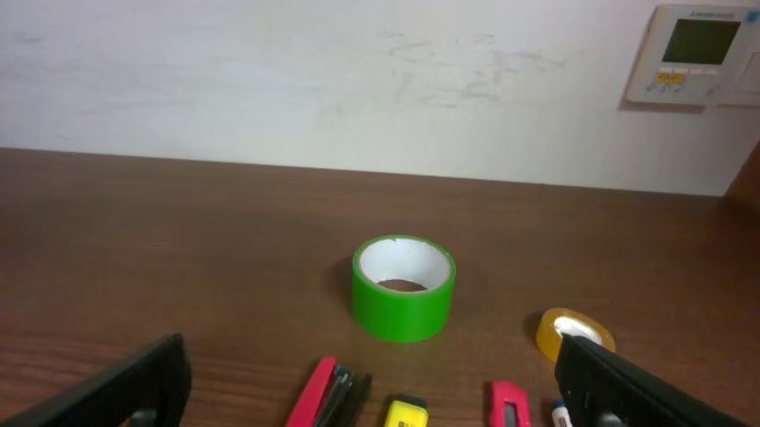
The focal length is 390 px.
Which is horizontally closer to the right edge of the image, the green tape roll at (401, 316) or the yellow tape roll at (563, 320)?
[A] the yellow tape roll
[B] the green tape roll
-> [A] the yellow tape roll
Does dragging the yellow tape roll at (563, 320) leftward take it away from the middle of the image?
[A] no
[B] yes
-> [A] no
